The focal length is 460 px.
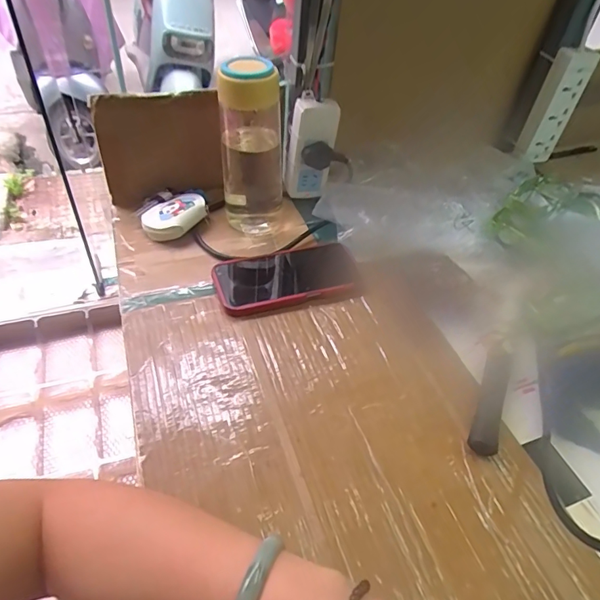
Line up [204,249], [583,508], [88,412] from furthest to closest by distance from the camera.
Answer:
[88,412] → [204,249] → [583,508]

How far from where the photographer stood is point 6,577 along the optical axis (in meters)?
0.278

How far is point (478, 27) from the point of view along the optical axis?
613 millimetres

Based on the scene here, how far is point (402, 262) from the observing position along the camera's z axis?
1.866ft

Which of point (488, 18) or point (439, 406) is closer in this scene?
point (439, 406)

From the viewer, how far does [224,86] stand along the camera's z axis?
46.0 centimetres

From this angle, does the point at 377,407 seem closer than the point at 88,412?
Yes

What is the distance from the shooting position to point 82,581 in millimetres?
280

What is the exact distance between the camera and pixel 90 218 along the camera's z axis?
6.569 ft

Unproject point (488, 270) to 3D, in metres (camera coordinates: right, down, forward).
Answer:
(0.233, -0.036, 0.569)

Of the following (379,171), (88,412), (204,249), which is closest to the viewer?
(204,249)

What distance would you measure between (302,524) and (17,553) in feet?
0.617

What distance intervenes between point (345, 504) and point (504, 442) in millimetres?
156

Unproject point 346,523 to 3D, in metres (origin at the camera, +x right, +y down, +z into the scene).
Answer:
(0.035, 0.171, 0.353)

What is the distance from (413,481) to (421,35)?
0.535m

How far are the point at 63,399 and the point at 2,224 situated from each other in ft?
5.350

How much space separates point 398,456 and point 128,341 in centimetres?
27.7

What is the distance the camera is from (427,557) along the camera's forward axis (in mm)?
344

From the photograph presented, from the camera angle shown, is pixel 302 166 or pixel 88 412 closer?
pixel 302 166

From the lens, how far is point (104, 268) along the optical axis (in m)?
1.662

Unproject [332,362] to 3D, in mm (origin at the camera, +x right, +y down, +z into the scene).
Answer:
(32, 62, 456)

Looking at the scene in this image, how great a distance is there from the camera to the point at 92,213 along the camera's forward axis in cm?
202.0

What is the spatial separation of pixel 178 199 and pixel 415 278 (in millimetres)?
310
